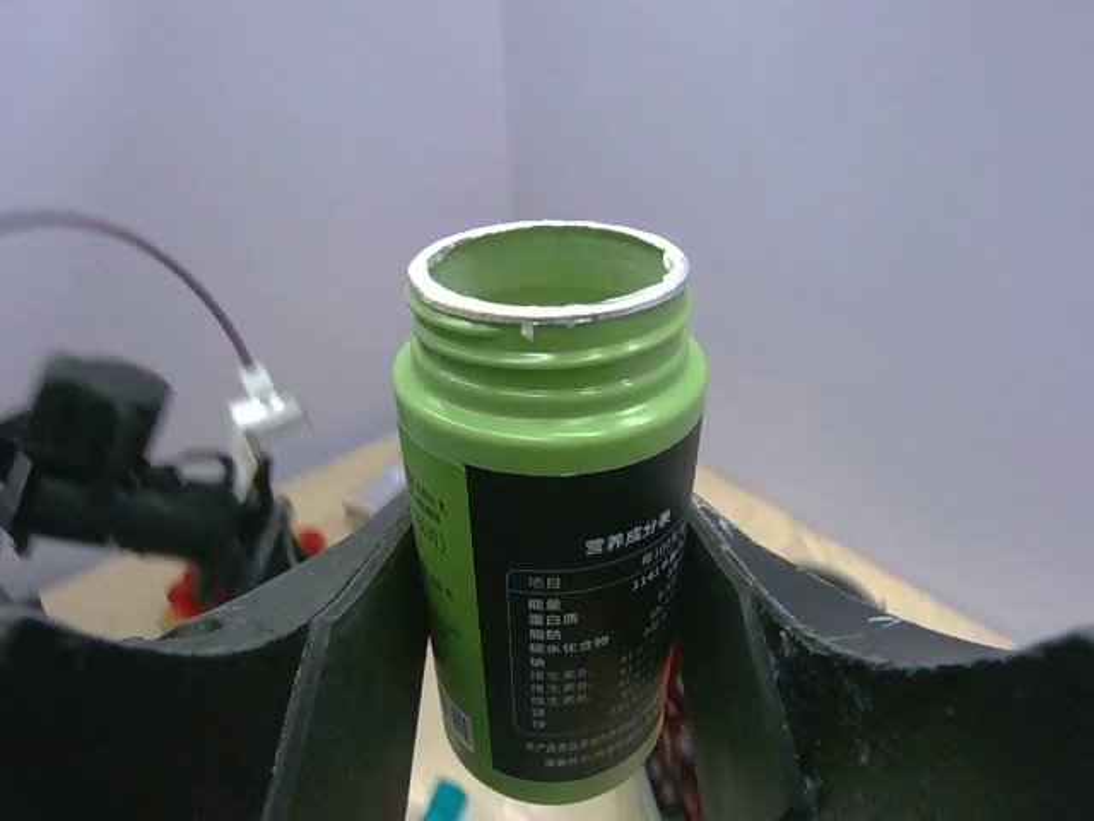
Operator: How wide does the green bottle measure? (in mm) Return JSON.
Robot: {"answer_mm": 45}
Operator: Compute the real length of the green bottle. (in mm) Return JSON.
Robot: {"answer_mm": 105}
